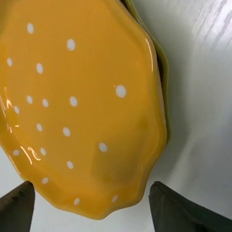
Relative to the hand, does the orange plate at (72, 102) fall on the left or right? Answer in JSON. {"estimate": "left"}
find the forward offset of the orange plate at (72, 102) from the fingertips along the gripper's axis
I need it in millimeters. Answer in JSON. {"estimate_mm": 72}
